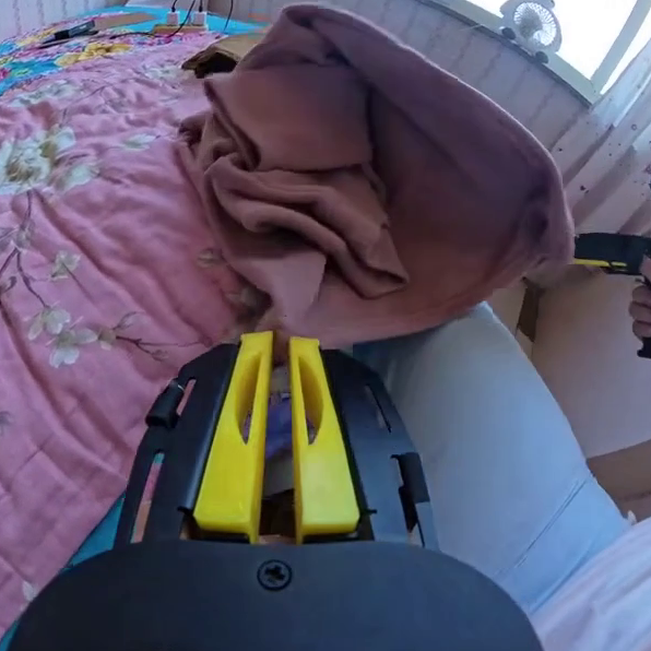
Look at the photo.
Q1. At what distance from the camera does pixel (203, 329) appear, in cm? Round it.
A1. 23 centimeters.

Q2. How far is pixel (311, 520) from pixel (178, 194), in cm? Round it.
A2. 33 centimeters.

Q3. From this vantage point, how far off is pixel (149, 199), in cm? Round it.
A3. 28 centimeters.

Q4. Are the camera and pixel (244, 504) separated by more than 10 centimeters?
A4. No.

